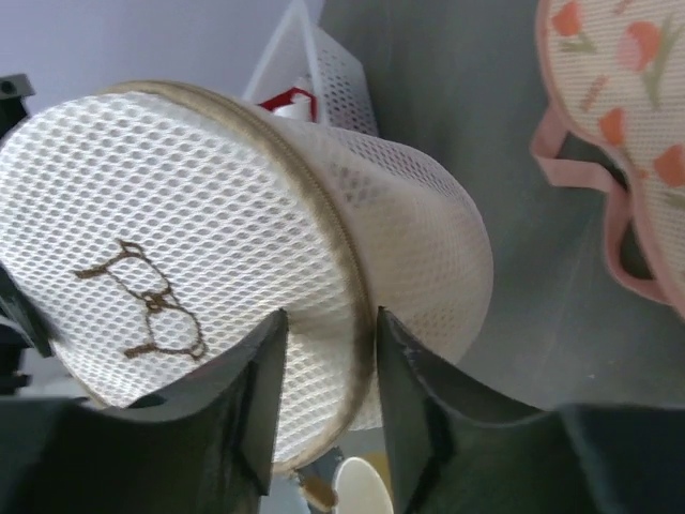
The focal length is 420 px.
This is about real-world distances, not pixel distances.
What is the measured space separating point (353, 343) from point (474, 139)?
295mm

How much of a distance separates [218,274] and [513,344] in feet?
0.860

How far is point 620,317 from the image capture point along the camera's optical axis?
263 mm

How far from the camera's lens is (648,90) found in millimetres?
234

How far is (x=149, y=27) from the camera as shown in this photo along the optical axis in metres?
0.610

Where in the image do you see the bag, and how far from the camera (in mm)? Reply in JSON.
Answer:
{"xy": [214, 246], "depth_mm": 139}

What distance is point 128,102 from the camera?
0.126 m

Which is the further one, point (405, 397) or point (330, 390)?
point (330, 390)

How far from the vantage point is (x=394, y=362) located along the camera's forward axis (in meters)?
0.104

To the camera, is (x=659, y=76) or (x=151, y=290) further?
(x=659, y=76)

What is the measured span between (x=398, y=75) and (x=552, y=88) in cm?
22.4

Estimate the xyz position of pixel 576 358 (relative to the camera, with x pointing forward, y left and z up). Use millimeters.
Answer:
(285, -161, -67)

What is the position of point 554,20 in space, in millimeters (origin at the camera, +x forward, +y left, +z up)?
(278, -143, 161)

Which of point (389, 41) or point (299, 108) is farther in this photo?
point (389, 41)

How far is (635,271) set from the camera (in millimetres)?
257

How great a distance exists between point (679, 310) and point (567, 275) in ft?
0.288

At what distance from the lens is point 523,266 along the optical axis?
12.76 inches

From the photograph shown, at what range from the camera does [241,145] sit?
4.90 inches
